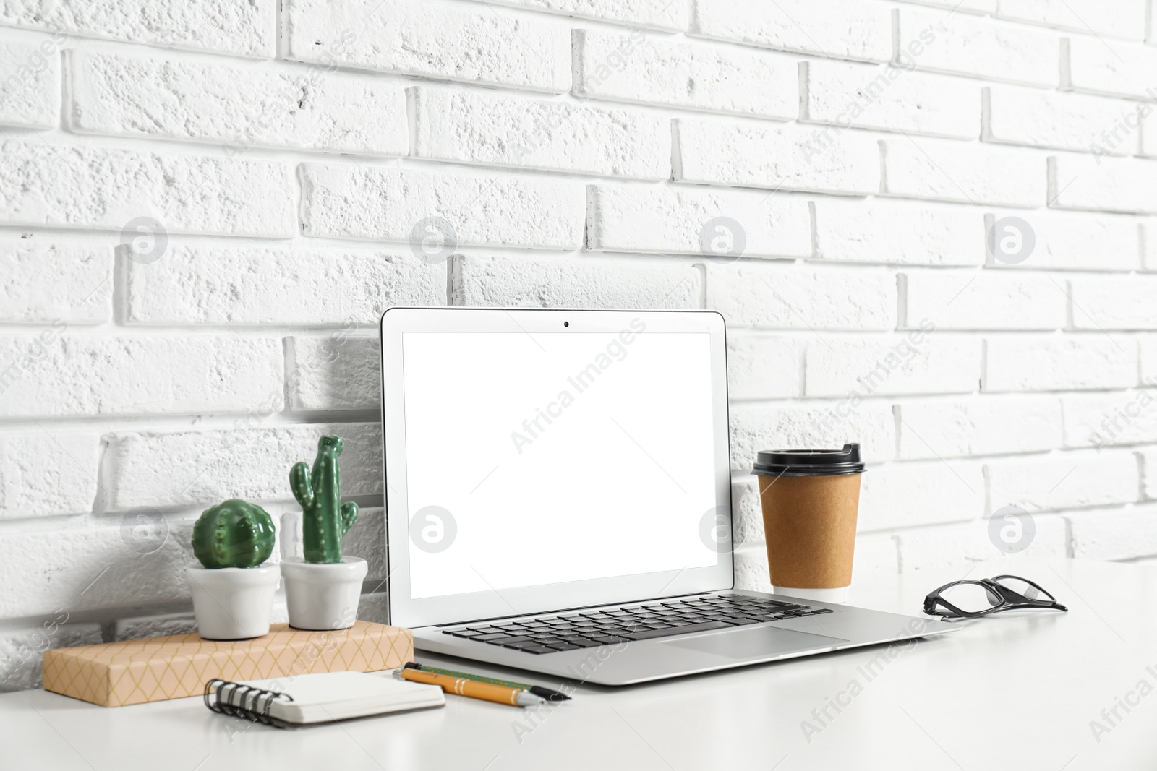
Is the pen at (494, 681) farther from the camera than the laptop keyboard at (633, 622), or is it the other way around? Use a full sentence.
Ranking the pen at (494, 681) and the laptop keyboard at (633, 622) by depth, the farther comes out as the laptop keyboard.
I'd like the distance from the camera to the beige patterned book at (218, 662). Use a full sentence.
The distance from the camera to the beige patterned book at (218, 662) is 106.7 centimeters.
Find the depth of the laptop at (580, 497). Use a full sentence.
In this image, the depth of the laptop at (580, 497) is roughly 129.8 centimeters.
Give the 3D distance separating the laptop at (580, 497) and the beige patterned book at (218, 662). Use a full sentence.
The 3D distance between the laptop at (580, 497) and the beige patterned book at (218, 662) comes to 32.6 centimeters.
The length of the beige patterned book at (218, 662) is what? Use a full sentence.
The maximum extent of the beige patterned book at (218, 662) is roughly 22.1 centimeters.
